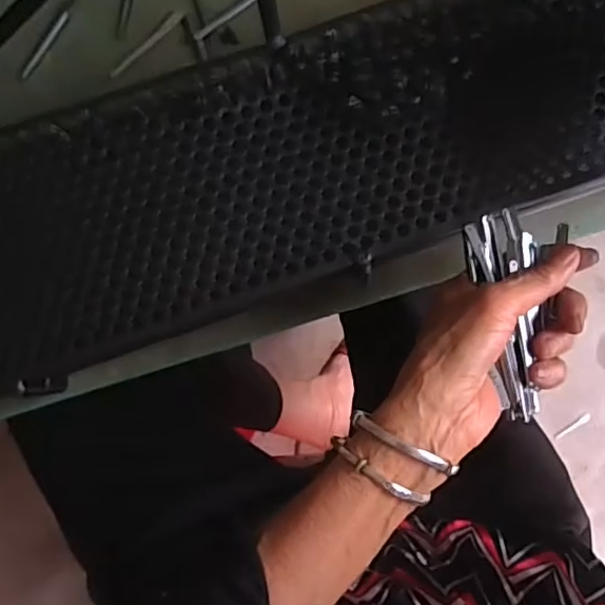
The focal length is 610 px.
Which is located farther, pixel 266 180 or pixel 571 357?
pixel 571 357

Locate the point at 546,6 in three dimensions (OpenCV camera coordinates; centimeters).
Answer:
(14.7, -17.3, 36.3)

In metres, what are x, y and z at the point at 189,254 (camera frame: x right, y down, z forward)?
(-0.064, -0.026, 0.380)

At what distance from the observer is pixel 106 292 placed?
38.8 centimetres

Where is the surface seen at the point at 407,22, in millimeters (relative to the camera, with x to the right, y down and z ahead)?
(64, -159, 365)

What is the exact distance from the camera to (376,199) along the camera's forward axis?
1.223 ft

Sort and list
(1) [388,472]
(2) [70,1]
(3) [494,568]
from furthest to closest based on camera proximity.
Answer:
(2) [70,1] > (3) [494,568] > (1) [388,472]

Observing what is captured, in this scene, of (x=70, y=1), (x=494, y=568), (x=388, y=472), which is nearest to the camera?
(x=388, y=472)

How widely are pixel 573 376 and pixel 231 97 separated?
2.738 ft

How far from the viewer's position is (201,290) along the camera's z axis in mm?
377

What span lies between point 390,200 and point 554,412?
2.529 feet

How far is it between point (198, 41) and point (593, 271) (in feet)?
2.684

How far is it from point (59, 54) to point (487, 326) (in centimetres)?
36.0

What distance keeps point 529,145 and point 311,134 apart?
132mm

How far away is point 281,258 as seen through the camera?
0.375 meters

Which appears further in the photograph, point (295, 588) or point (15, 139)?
point (15, 139)

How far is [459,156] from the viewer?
36.8 centimetres

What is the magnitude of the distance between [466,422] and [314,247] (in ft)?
0.463

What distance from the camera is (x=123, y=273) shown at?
15.23 inches

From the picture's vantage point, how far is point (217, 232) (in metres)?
0.380

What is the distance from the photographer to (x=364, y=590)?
363 millimetres

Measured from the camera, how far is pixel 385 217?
371 millimetres

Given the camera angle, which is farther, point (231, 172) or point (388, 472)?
point (231, 172)
